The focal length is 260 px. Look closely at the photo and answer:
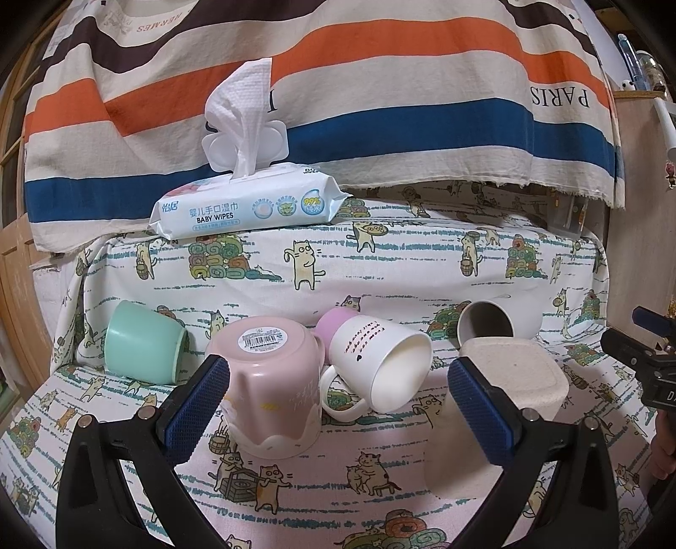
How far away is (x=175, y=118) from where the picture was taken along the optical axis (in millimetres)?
239

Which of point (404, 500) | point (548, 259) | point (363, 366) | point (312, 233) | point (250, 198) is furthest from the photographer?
point (548, 259)

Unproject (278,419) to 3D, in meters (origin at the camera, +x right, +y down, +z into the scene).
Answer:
(-0.038, 0.091, 0.151)

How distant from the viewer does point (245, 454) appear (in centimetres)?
16.5

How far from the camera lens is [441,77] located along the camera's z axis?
0.240 meters

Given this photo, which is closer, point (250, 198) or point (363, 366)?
point (363, 366)

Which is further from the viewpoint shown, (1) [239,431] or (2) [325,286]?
(2) [325,286]

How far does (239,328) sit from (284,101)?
281mm

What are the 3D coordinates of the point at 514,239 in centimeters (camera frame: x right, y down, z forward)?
(24.4, -5.9, 29.2)

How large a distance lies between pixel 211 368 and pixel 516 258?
1.207ft

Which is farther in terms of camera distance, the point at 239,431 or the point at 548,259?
the point at 548,259

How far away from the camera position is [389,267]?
27.6 cm

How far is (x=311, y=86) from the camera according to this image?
0.861ft

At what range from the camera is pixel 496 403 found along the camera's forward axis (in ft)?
0.226

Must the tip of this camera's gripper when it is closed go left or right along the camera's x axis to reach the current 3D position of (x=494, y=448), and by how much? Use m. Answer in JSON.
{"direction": "right", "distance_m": 0.051}

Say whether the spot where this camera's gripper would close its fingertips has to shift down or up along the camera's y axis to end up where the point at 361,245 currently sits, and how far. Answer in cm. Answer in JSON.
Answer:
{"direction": "up", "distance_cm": 7.3}

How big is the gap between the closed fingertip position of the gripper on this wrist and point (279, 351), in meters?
0.047

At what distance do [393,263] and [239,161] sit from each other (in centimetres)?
20.7

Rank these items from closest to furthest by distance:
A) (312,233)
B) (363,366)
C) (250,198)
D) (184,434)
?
1. (184,434)
2. (363,366)
3. (250,198)
4. (312,233)

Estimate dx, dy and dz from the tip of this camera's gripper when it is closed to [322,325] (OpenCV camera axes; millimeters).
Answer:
(-14, 11, 136)

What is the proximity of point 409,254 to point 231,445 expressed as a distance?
25.9 centimetres

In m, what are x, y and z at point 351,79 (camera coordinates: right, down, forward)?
(0.019, -0.258, 0.257)

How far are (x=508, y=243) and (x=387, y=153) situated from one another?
0.664 ft

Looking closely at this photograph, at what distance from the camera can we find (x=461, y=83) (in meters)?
0.233

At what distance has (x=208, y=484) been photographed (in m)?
0.131

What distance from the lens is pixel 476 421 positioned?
0.249 ft

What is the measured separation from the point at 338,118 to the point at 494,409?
1.110ft
